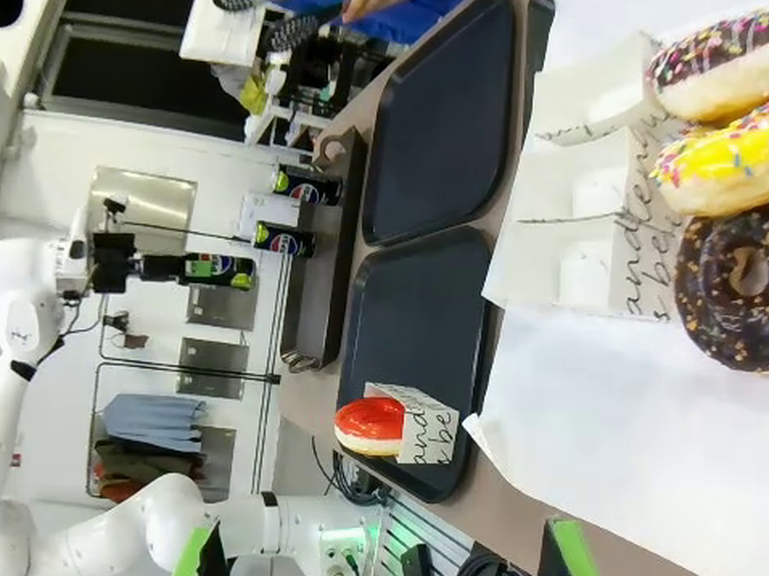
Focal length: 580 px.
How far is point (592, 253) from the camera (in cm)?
32.5
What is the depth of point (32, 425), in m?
3.298
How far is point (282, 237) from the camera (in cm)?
99.7
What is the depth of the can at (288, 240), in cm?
105.5
